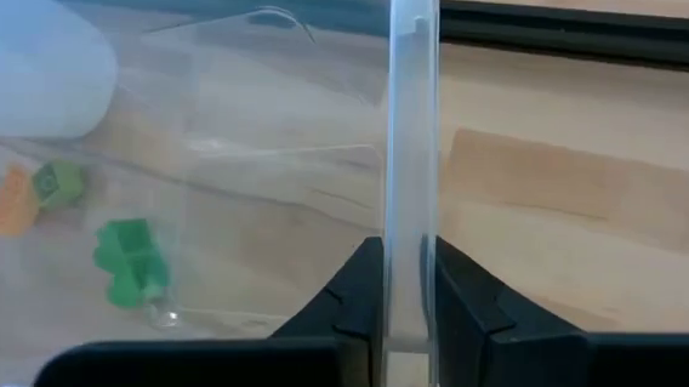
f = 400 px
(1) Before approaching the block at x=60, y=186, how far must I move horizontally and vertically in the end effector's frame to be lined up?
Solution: 0.302 m left and 0.067 m down
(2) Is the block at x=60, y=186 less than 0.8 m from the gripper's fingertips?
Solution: yes
